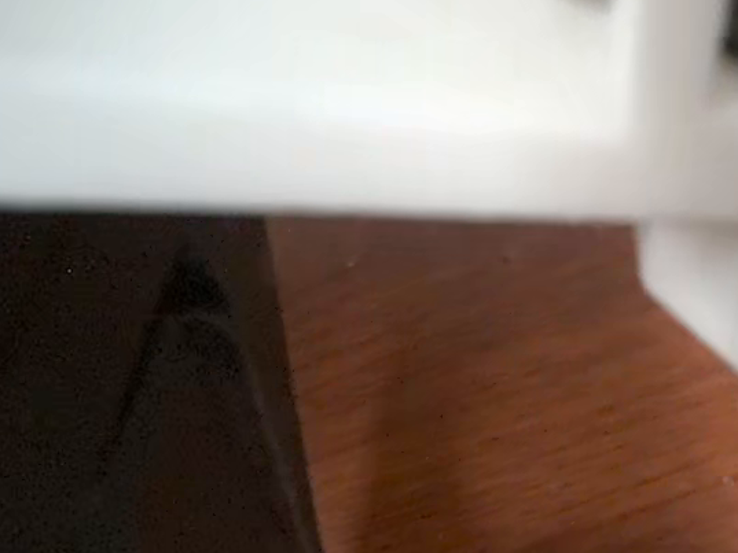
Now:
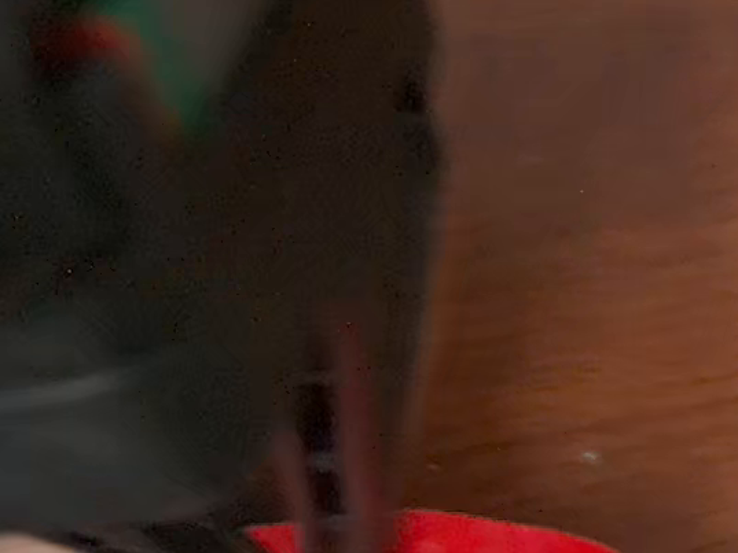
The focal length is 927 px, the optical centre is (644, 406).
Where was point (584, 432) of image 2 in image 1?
out of view
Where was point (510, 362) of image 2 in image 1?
[442, 498]
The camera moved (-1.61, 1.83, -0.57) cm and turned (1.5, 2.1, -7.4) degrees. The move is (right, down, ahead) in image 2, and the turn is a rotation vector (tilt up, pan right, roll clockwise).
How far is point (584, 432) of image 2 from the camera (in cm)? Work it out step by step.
In image 1: out of view, so can't triangulate
Depth by eye: about 14.2 cm
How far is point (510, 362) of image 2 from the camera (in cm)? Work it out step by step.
In image 1: (442, 498)
Lens distortion: small
With the camera's turn undone = (442, 498) rotated by (-1.5, -2.1, 7.4) degrees = (394, 494)
Shift in y = 494 - 362 = 132 px
Pixels from centre = 494 - 406 = 88 px
Depth = (focal length * move down - pixels from centre * move ahead) / shift = (927 * 1.83 - 88 * (-0.57)) / 132 = (1696.41 - (-50.16)) / 132 = 1746.57 / 132 = 13.2 cm
